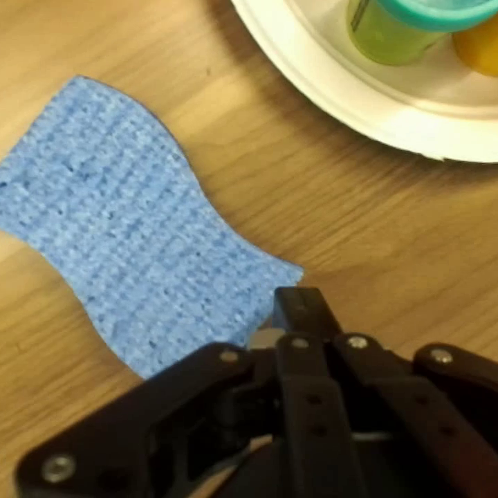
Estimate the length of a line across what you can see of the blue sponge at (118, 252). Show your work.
Physical size ~ 6.2 cm
Edges: (77, 297), (192, 173)
Size in the image = sqrt((192 - 77)**2 + (297 - 173)**2) = 169 px
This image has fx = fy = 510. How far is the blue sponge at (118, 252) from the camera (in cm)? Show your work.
Depth = focal length * physical size / size in the image = 510 * 6.2 / 169 = 18.7 cm
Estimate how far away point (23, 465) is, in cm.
8.6
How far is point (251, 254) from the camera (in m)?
0.19
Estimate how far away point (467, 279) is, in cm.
21.4
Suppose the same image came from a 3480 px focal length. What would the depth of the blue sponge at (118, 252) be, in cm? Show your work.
Depth = focal length * physical size / size in the image = 3480 * 6.2 / 169 = 127.7 cm
